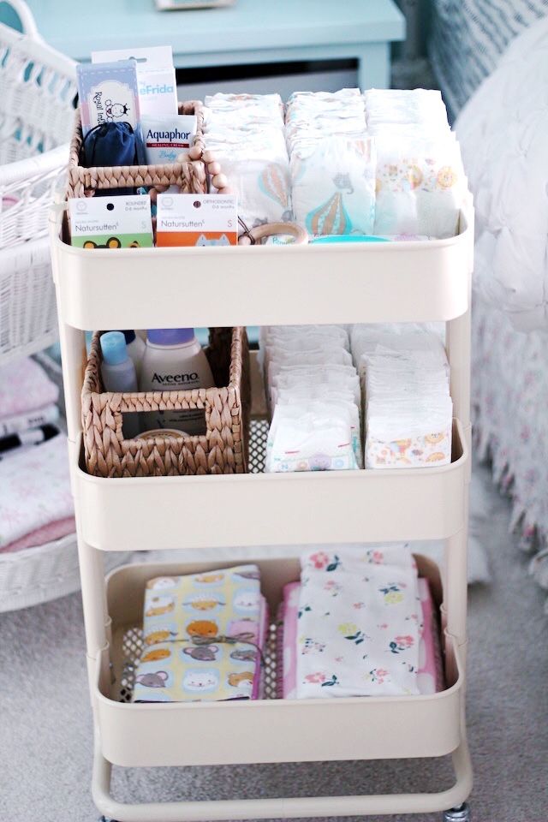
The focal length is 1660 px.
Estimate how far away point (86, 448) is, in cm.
178.0
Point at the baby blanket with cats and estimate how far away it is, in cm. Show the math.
Pixel: (203, 637)
Edges: (158, 700), (253, 565)
Span in pixels = sqrt((253 - 158)**2 + (700 - 565)**2) = 165 px
True span ~ 20.4 cm
Distance from the camera = focal length * true span / span in pixels = 1660 * 20.4 / 165 = 205.2 cm
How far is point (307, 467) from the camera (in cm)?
176.5
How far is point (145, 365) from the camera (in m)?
1.85
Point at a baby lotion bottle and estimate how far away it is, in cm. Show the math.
Pixel: (175, 375)
Edges: (170, 328), (181, 430)
Span in pixels = sqrt((181 - 170)**2 + (430 - 328)**2) = 103 px
True span ~ 11.4 cm
Distance from the camera = focal length * true span / span in pixels = 1660 * 11.4 / 103 = 183.7 cm
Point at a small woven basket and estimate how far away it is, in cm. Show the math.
Pixel: (173, 449)
Edges: (84, 444), (250, 395)
Span in pixels = sqrt((250 - 84)**2 + (444 - 395)**2) = 173 px
True span ~ 18.5 cm
Distance from the camera = focal length * true span / span in pixels = 1660 * 18.5 / 173 = 177.5 cm
